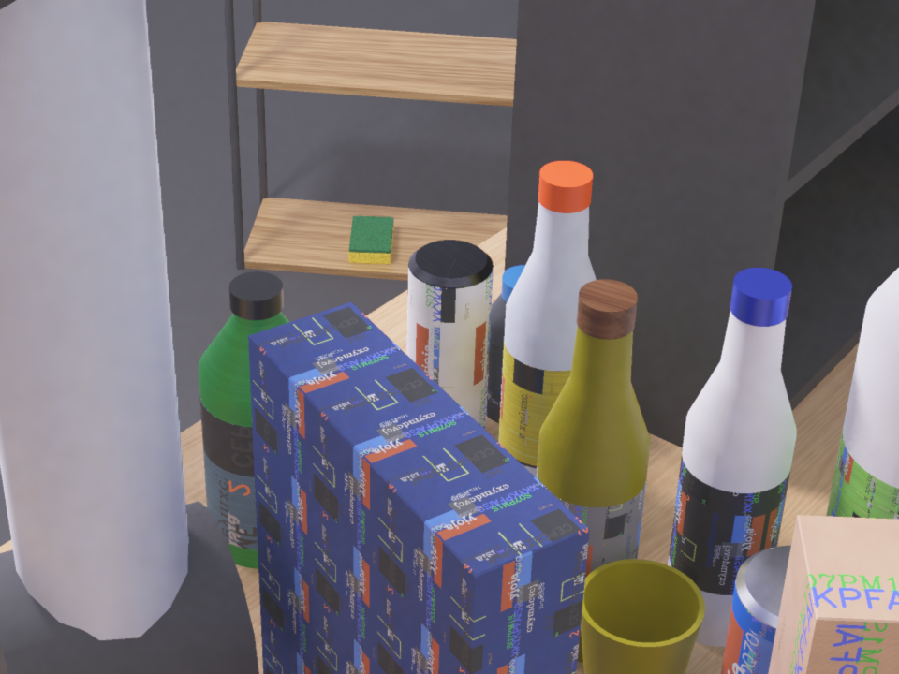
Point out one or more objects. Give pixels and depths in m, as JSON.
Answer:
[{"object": "bottle", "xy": [736, 451], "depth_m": 0.967}]

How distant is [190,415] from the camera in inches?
88.03

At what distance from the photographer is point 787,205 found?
4.699ft

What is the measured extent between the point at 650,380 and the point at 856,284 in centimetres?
23.9

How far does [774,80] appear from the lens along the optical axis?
1024 mm

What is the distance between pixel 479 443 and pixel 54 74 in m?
0.239

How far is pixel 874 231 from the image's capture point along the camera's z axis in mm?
1403

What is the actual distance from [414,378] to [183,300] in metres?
1.664

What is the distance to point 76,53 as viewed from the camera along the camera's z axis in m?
0.670

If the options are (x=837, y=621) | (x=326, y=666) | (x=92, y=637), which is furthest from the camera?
(x=326, y=666)

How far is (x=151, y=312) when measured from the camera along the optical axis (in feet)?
2.476

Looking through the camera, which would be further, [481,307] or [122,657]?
[481,307]

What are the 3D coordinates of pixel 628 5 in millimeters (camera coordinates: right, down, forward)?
(105, -194, 1061)

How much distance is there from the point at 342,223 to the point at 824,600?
6.099 ft

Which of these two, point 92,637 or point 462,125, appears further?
point 462,125

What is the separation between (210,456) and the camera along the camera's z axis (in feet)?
3.474

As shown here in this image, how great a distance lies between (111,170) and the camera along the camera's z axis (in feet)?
2.312

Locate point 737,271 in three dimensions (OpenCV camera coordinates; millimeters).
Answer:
(175, -40, 1102)
